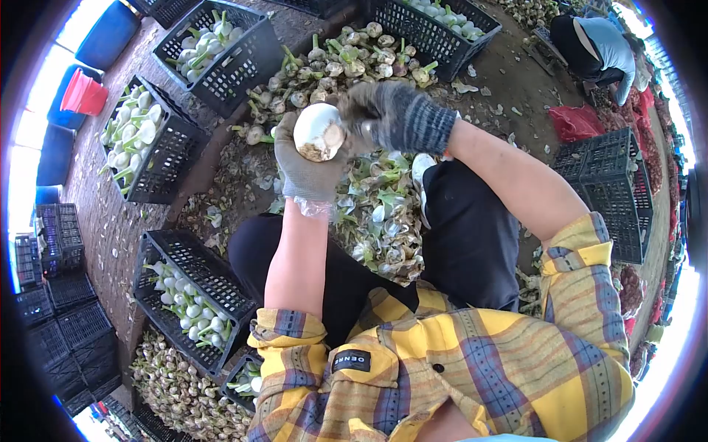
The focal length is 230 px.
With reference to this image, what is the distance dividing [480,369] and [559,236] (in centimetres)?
15.5

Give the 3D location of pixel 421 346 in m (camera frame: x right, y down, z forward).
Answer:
(0.075, 0.146, 0.223)

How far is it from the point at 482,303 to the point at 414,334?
16.2 centimetres

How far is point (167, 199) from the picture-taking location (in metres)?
0.609

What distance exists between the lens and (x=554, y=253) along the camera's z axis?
0.556 feet

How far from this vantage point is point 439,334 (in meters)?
0.228

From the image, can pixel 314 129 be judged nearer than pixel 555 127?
Yes

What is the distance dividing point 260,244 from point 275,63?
0.655 meters

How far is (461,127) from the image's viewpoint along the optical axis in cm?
19.6

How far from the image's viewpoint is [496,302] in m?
0.318

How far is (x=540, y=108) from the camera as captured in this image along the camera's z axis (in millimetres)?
743

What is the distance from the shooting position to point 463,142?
0.653ft

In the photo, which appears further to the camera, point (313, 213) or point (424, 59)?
point (424, 59)

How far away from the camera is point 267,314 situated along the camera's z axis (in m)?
0.251

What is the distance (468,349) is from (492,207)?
0.167m

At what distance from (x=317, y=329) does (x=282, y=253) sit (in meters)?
0.107

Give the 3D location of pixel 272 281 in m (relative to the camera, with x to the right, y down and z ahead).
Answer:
(-0.110, 0.083, 0.276)

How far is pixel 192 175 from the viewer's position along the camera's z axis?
65.0 centimetres

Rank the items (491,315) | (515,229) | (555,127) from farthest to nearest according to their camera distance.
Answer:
(555,127), (515,229), (491,315)

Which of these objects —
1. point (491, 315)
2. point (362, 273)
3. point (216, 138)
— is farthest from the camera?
point (216, 138)

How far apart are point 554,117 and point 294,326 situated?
4.083 feet

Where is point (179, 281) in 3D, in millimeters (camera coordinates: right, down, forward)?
(-610, 218, 587)

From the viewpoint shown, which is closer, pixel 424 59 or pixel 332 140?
pixel 332 140
